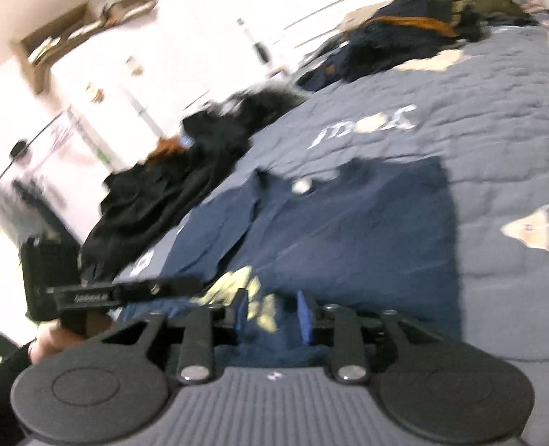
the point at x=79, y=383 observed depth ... 1.6in
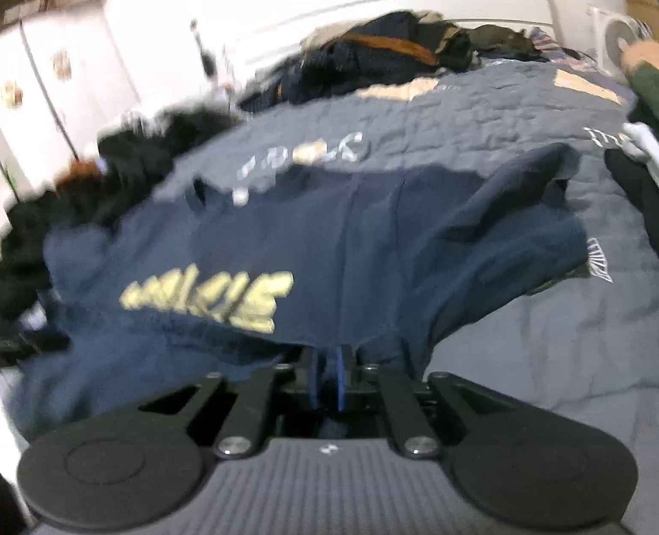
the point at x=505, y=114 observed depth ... 16.8in
